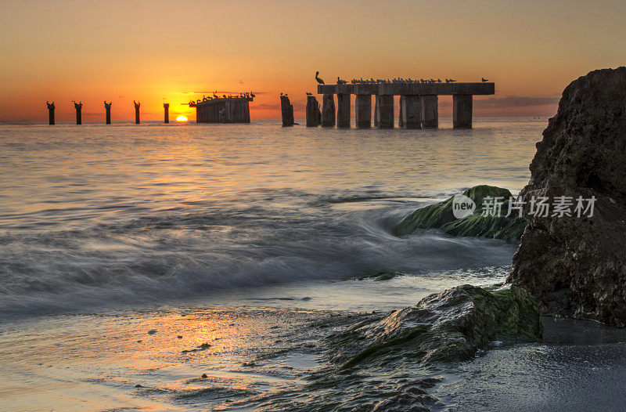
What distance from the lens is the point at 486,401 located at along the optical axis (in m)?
2.43

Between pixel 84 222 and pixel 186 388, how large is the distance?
7.10 metres

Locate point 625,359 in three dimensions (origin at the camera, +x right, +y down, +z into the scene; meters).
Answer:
(1.49, 0.73, 2.90)

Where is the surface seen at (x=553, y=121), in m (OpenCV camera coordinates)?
(1.75, -0.62, 4.44)

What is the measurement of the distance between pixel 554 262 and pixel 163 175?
1562 centimetres

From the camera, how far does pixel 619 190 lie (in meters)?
4.03

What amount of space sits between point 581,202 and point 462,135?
43.7 m

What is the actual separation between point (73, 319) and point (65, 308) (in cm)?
50

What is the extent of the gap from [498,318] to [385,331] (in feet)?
2.02

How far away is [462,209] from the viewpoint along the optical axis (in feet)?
27.2

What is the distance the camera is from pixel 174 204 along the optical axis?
11516 mm

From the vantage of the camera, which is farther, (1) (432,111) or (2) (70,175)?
(1) (432,111)

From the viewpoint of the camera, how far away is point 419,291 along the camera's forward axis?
17.2ft

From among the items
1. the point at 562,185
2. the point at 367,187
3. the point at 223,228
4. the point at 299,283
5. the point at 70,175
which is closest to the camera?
the point at 562,185

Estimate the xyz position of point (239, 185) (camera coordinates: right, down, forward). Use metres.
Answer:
(-1.84, -0.52, 15.32)

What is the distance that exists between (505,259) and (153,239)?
14.4 feet

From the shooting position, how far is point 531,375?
2.69m

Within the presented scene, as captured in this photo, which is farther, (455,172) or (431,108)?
(431,108)

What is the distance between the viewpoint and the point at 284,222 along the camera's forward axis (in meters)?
9.34

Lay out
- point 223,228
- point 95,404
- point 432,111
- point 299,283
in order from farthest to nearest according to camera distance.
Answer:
1. point 432,111
2. point 223,228
3. point 299,283
4. point 95,404

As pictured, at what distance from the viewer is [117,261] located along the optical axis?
6.70 m

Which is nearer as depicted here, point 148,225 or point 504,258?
point 504,258

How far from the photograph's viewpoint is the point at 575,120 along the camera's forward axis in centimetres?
422
